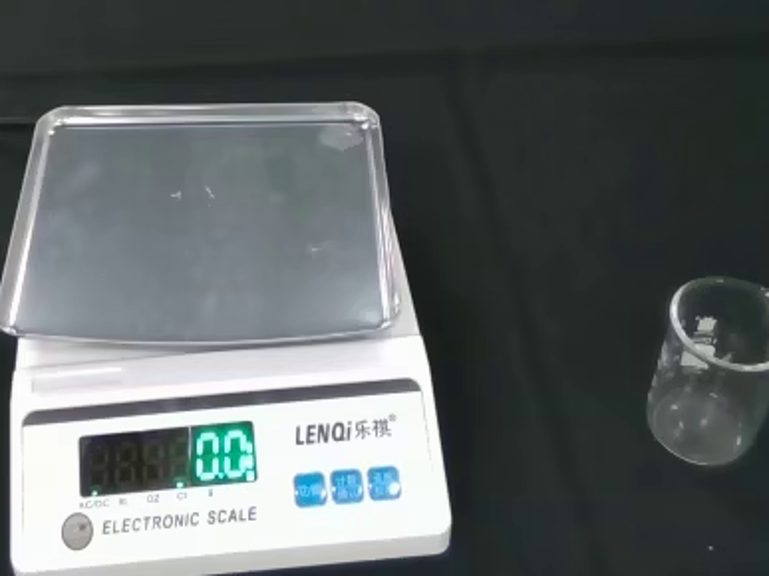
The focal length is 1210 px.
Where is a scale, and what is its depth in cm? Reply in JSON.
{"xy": [223, 394], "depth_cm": 53.6}
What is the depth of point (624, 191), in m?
0.710
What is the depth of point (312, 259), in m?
0.578
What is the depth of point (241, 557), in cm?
51.1
